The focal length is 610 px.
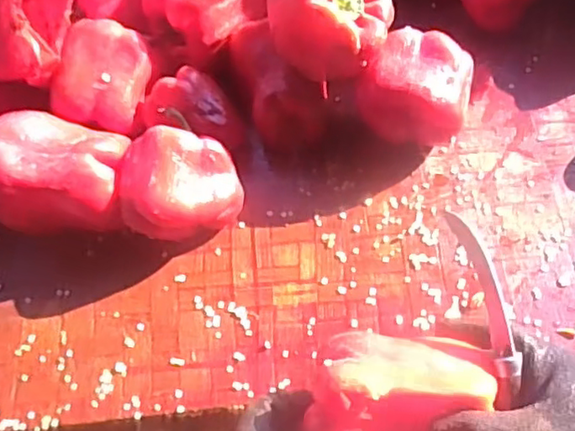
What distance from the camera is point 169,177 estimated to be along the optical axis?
0.463 meters

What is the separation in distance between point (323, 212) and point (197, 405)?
0.575 ft

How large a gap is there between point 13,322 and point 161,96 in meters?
0.205

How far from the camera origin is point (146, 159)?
0.471 meters

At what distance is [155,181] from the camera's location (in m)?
0.461

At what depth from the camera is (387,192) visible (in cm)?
49.6

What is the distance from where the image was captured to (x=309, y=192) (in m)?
0.510

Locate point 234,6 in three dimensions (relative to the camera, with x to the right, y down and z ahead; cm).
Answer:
(-3.7, -16.7, 52.6)

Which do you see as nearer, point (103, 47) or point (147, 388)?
point (147, 388)

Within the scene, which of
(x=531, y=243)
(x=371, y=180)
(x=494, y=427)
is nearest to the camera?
(x=494, y=427)

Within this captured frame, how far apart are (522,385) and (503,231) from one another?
176mm

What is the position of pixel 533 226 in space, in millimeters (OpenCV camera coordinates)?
(196, 8, 460)

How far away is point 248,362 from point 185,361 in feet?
0.153

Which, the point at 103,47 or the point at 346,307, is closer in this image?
the point at 346,307

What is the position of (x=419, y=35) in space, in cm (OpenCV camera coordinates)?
(10.4, -13.8, 47.3)

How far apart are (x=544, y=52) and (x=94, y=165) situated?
0.390 meters

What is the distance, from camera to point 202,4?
51.1cm

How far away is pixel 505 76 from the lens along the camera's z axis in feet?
1.732

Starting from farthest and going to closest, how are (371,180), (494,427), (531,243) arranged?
(371,180) > (531,243) > (494,427)

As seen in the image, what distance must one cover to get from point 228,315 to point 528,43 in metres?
0.358

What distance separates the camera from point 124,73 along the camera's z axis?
513 mm

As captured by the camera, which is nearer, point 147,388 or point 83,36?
point 147,388

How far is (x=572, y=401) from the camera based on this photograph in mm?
289
